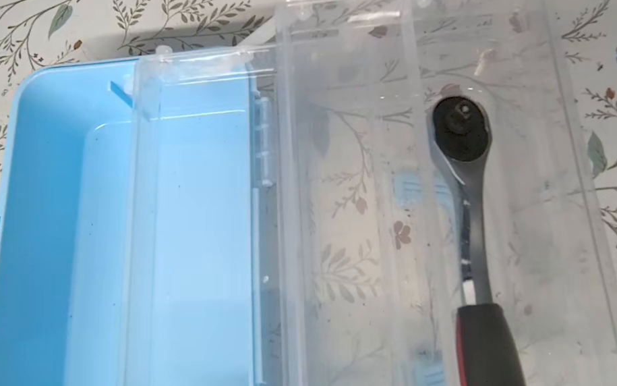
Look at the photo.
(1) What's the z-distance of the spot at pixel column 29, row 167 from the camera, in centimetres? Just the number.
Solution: 28.7
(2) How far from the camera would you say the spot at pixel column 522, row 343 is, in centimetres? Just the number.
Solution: 28.4
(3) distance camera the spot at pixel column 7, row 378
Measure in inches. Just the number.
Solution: 10.1
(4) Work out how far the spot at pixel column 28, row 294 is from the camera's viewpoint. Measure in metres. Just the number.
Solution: 0.278
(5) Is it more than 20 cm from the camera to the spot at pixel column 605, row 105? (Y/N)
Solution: Y.
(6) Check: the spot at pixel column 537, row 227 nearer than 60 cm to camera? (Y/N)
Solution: Y.
